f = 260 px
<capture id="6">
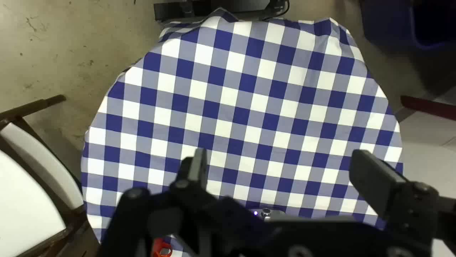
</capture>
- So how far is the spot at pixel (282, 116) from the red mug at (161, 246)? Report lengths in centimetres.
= 52.2
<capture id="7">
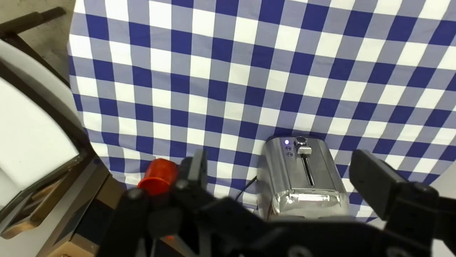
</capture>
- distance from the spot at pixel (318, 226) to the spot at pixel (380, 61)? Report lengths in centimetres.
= 53.6
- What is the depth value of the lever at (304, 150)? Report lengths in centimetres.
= 55.5
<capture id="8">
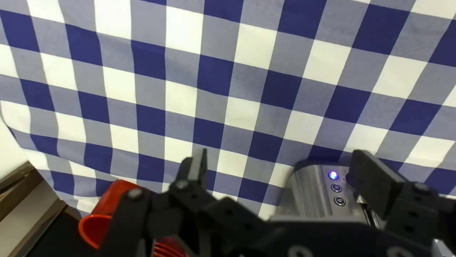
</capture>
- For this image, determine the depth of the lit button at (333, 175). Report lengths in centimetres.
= 33.4
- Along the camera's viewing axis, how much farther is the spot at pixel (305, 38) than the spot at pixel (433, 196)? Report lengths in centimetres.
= 17.6
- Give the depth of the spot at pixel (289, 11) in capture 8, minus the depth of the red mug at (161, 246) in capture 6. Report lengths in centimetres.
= -50.2
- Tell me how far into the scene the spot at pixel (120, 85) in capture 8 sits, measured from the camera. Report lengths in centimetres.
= 35.2
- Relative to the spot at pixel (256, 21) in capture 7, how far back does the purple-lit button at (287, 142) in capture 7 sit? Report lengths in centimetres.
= 9.5
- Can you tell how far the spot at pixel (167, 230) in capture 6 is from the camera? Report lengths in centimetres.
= 11.5
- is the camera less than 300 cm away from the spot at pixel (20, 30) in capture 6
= yes
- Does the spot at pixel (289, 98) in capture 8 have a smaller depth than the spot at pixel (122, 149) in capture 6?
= yes
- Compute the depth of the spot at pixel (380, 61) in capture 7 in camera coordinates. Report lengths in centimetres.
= 52.5
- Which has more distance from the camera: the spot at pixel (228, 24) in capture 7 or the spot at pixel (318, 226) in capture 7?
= spot at pixel (228, 24) in capture 7
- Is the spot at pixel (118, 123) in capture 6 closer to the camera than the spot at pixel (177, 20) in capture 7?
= no
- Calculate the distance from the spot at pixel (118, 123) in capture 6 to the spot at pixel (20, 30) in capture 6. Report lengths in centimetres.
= 119.6
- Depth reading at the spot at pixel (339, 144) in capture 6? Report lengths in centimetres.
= 72.7
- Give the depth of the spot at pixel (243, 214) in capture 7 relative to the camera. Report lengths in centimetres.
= 9.1
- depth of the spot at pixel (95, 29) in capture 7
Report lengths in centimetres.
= 52.1
